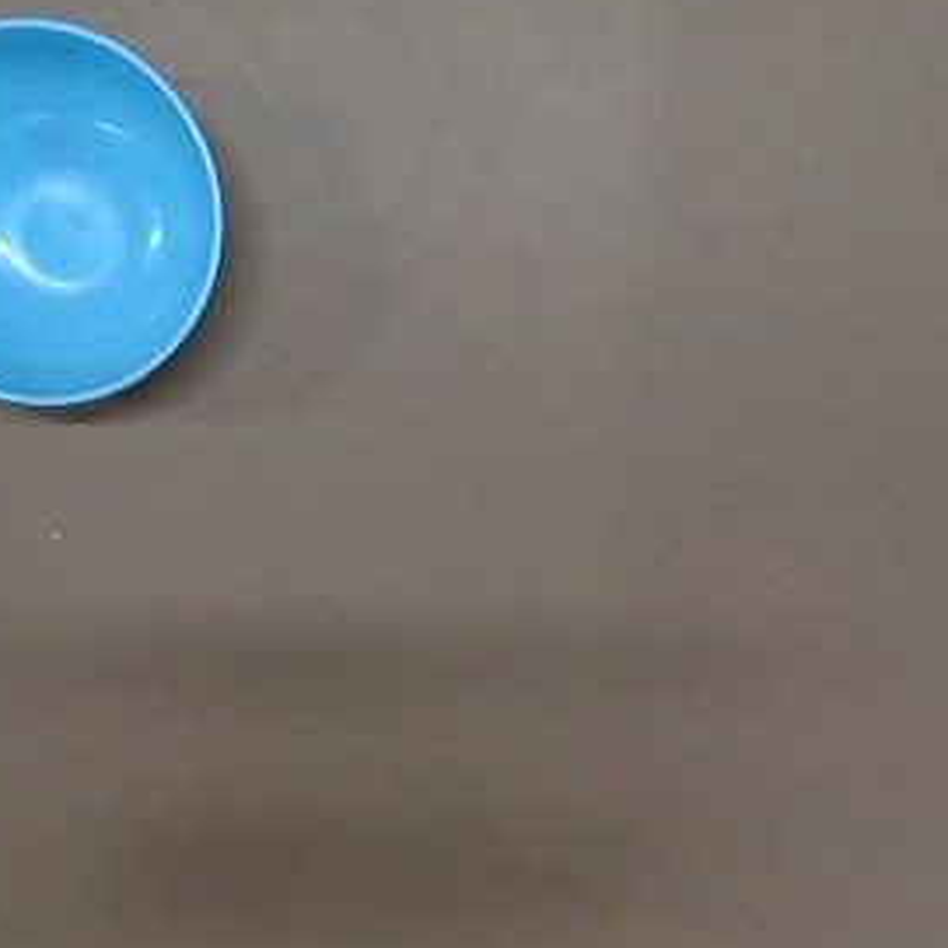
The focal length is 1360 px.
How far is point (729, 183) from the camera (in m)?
0.541
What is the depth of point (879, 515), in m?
0.575
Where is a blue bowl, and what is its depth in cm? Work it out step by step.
Position in the image: (43, 204)
Opposite edges: (36, 19), (36, 407)
Size in pixels = 407 - 19 = 388 px
Real size ~ 13.6 cm
Depth = focal length * real size / size in pixels = 1360 * 13.6 / 388 = 47.7 cm
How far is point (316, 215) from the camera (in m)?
0.539
